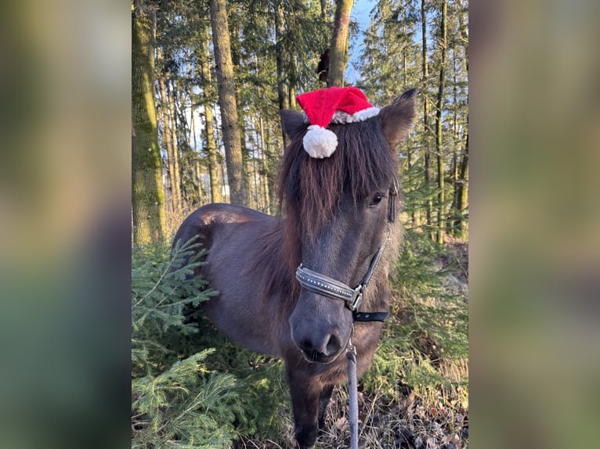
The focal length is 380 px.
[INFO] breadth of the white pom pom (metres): 0.065
